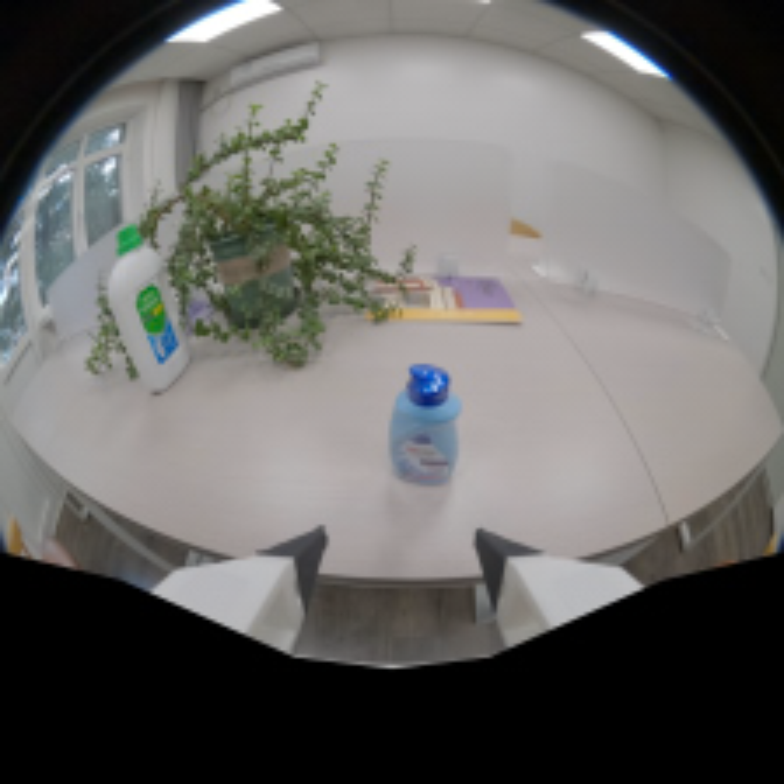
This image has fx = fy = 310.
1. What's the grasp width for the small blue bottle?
4.5cm
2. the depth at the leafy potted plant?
37.2cm
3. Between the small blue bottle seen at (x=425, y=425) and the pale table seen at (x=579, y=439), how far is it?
19.4cm
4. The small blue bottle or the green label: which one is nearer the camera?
the small blue bottle
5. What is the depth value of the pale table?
28.0cm
